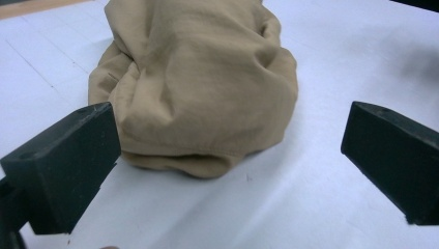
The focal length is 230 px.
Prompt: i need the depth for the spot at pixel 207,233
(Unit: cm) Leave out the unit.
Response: 15.0

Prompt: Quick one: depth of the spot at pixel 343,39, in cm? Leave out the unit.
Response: 33.5

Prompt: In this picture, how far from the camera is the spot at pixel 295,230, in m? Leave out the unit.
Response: 0.158

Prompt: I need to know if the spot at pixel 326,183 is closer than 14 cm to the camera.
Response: No.

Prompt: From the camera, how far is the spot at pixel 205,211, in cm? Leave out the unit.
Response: 15.8

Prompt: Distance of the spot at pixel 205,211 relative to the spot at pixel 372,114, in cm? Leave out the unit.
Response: 12.2

